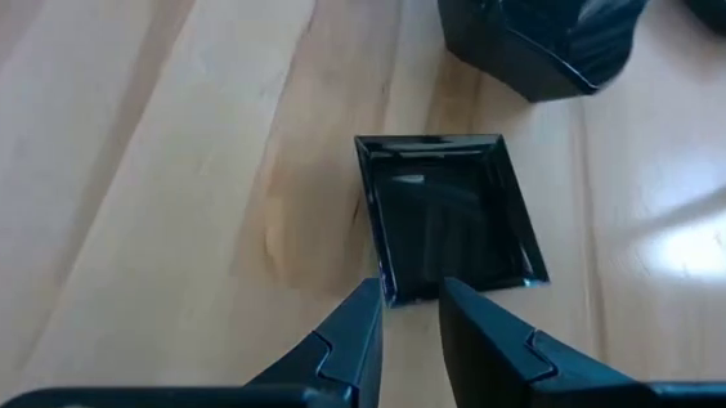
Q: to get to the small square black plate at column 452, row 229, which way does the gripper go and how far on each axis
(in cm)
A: Right: 1.5 cm, then up: 0.2 cm, then forward: 4.7 cm.
